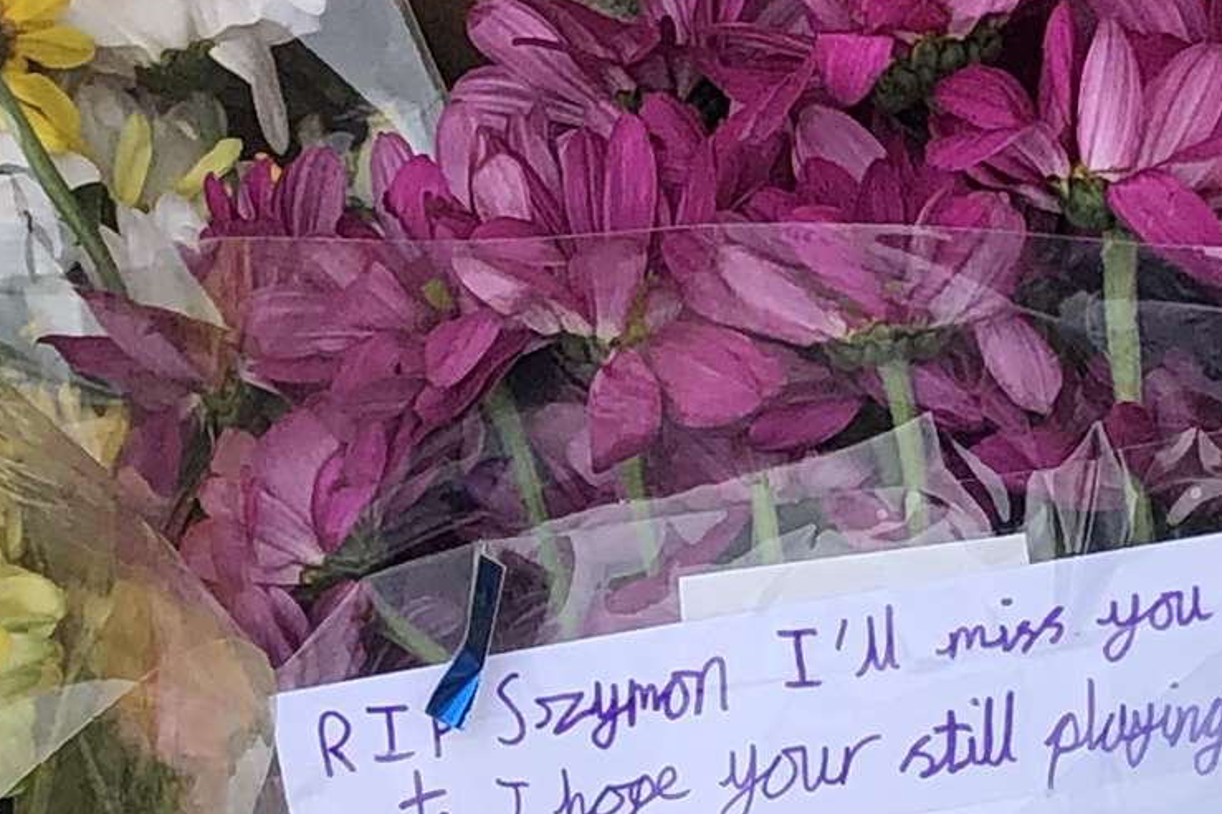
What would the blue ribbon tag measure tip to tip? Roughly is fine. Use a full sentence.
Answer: The longest side of the blue ribbon tag is approximately 22 mm.
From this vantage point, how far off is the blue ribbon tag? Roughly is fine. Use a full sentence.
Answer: Seen from the camera, the blue ribbon tag lies at a depth of 410 mm.
